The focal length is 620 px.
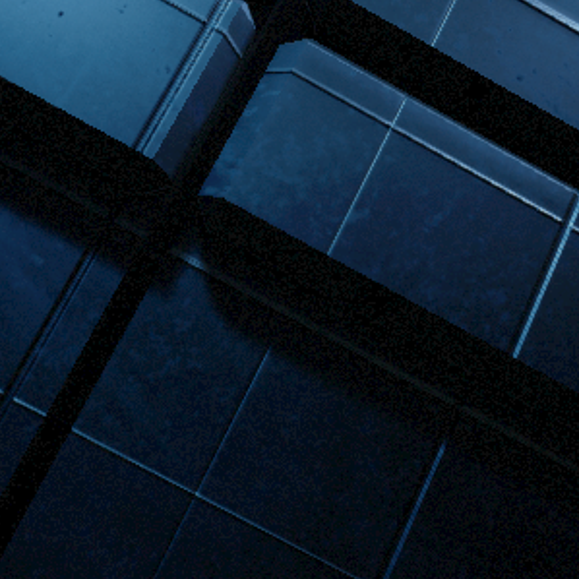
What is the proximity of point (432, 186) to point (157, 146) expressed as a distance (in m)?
1.01

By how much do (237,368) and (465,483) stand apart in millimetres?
972

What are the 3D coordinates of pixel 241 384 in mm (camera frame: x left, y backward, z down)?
(190, -2272, 357)

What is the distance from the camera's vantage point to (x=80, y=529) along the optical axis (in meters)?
2.02

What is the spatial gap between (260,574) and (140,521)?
0.47 metres

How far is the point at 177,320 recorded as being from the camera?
2255 mm

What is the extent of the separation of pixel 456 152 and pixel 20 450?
191 cm

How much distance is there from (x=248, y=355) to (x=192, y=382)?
0.23 m

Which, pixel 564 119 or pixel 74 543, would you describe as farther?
pixel 564 119

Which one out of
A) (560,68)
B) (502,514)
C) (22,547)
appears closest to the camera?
(22,547)

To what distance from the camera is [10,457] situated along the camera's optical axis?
6.56 ft

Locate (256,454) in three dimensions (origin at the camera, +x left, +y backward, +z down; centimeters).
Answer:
(13, -224, 61)

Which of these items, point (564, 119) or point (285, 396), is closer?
point (285, 396)

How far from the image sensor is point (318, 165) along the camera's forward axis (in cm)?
229

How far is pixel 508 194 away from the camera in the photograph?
247 cm

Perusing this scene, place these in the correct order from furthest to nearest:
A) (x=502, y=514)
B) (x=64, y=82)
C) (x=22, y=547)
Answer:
(x=502, y=514) → (x=64, y=82) → (x=22, y=547)

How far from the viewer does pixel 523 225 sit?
96.9 inches

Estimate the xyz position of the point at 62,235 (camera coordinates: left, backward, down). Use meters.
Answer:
(0.84, -2.20, -0.20)

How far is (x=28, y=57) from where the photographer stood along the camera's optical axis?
2.08 metres

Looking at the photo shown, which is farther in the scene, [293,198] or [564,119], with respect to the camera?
[564,119]

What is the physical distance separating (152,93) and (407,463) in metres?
1.64

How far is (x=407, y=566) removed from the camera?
2307mm

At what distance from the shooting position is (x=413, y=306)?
90.2 inches
